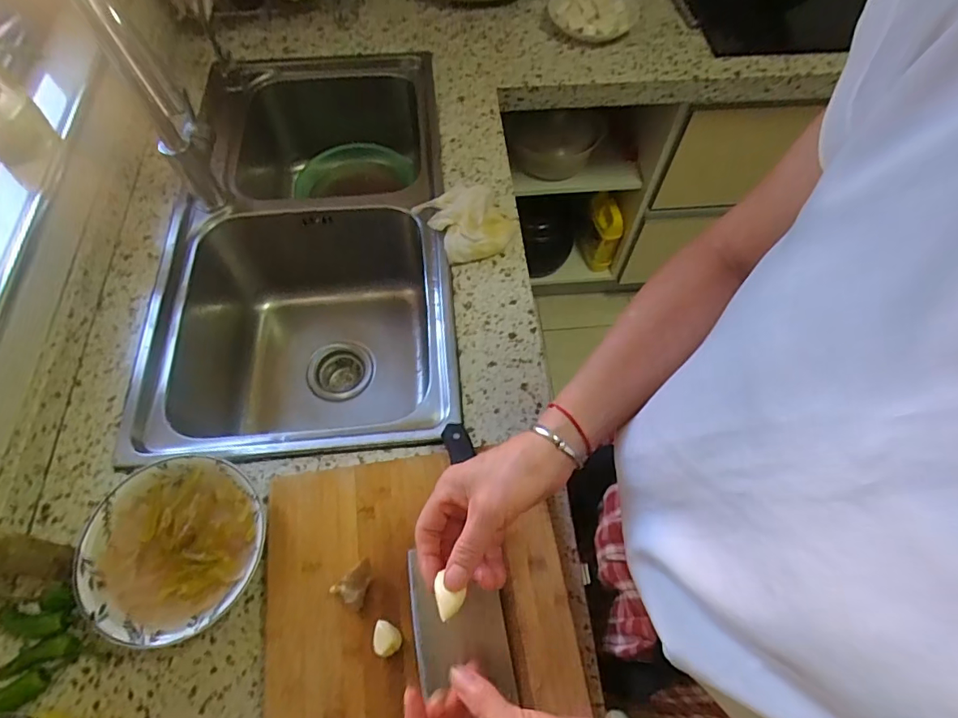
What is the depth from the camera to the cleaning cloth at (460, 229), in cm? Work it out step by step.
Edge pixels: (445, 192), (493, 256)
True size parallel to the image plane ≈ 11.7 cm
Size in the image = sqrt((493 - 445)^2 + (256 - 192)^2) = 80 px
Focal length ≈ 500 px
Depth = focal length * true size / size in the image = 500 * 11.7 / 80 = 73.1 cm
